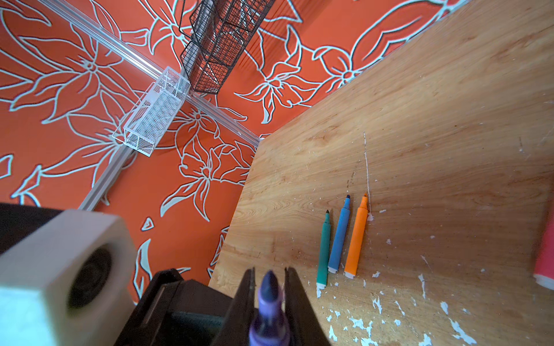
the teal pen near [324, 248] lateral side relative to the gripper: Right.
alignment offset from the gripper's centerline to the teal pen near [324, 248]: Right 9.5 cm and down 18.0 cm.
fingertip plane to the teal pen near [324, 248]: 17.6 cm.
